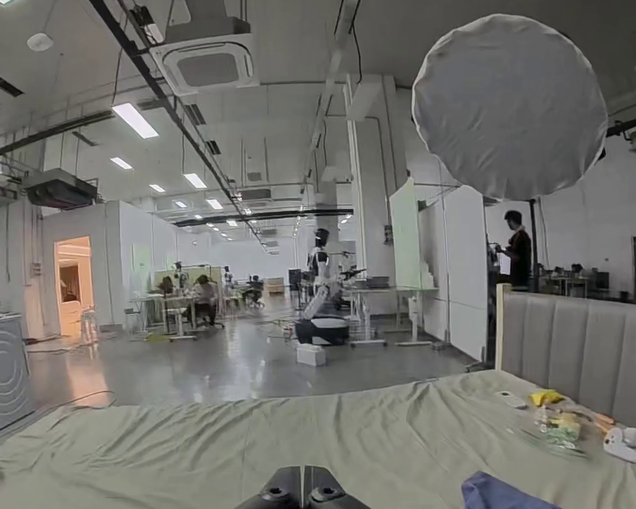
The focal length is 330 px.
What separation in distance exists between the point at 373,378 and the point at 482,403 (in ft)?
6.182

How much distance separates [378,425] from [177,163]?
8391 millimetres

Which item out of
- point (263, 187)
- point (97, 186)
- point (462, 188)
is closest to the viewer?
point (462, 188)

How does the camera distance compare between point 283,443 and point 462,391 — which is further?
point 462,391

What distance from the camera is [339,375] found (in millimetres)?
2948

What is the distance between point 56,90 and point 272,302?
21.780ft

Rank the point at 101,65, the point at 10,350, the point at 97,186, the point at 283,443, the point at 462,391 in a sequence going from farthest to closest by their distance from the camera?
the point at 97,186
the point at 101,65
the point at 10,350
the point at 462,391
the point at 283,443

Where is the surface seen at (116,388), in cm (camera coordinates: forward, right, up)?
(275.6, -203.1, -125.6)

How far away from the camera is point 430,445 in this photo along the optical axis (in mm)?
748

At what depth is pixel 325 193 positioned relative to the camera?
8219mm

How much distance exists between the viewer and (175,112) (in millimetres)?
4689

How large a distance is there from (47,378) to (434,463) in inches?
174.57

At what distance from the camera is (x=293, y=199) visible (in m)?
8.529

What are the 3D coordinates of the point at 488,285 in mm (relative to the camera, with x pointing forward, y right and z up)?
(2799, 1540, -227)

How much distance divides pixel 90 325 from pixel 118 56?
5.167 meters

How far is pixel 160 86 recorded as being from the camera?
4.118 meters

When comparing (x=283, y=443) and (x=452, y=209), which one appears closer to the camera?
(x=283, y=443)

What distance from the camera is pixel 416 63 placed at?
6.060 metres

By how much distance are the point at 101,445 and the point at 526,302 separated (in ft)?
5.237

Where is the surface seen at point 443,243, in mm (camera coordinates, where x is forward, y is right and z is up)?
(3889, 1499, 174)

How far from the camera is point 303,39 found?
5367 millimetres

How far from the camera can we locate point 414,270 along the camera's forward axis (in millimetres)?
4252
